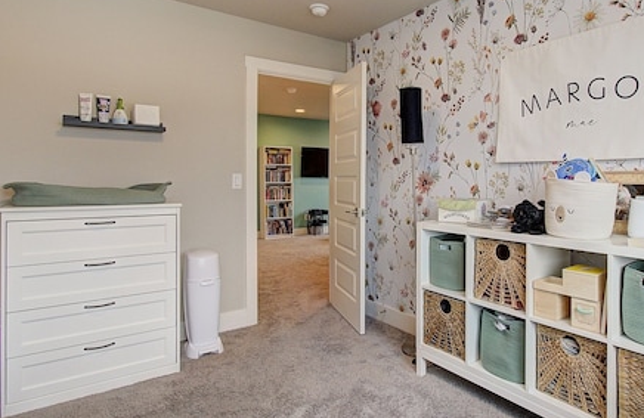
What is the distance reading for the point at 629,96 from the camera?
157cm

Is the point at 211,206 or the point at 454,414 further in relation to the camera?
the point at 211,206

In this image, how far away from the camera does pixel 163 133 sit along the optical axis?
2.78 metres

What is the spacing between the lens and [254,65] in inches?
119

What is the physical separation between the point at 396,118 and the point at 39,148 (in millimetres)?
2197

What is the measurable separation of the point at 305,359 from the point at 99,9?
8.02 feet

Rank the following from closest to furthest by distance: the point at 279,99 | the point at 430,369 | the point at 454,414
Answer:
the point at 454,414 → the point at 430,369 → the point at 279,99

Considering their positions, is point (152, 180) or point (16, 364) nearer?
point (16, 364)

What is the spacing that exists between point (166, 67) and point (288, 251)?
12.4ft

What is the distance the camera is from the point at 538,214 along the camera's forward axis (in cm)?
167

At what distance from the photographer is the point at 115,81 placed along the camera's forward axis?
2630mm

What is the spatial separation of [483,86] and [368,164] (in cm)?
121

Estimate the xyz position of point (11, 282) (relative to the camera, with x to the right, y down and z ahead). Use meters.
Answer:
(-1.39, 0.32, 2.08)

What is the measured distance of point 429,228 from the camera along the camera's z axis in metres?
2.14

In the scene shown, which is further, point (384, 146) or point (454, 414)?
point (384, 146)

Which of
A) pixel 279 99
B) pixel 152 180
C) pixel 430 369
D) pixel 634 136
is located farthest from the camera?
pixel 279 99

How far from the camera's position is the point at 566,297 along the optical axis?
1.61 meters

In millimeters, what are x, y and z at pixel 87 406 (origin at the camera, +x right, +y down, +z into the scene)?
(-1082, 926, 2150)

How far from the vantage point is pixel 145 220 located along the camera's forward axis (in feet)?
7.62

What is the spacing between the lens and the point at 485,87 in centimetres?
224

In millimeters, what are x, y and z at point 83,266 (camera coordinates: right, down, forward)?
(-1158, 274, 2206)

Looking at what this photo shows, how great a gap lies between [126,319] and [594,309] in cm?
224

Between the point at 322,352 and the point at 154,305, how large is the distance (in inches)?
39.9
